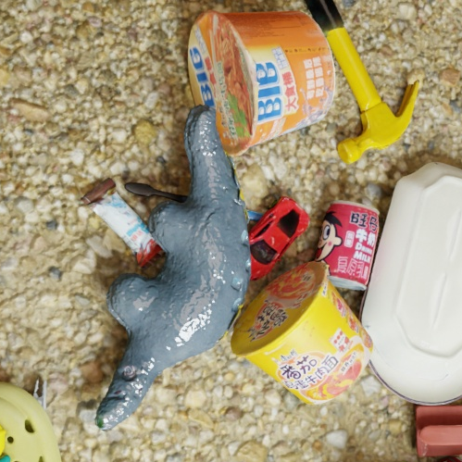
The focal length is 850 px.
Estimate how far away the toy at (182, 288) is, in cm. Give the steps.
Endpoints: (228, 156), (102, 430)
Physical size ≈ 32.4 cm
Size in pixels = √((228 − 102)² + (430 − 156)²) = 302 px
Depth = focal length × physical size ÷ size in pixels = 850 × 32.4 ÷ 302 = 91.2 cm
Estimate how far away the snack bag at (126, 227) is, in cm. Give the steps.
Endpoints: (93, 186), (156, 256)
Physical size ≈ 10.3 cm
Size in pixels = √((156 − 93)² + (256 − 186)²) = 94 px
Depth = focal length × physical size ÷ size in pixels = 850 × 10.3 ÷ 94 = 93.1 cm
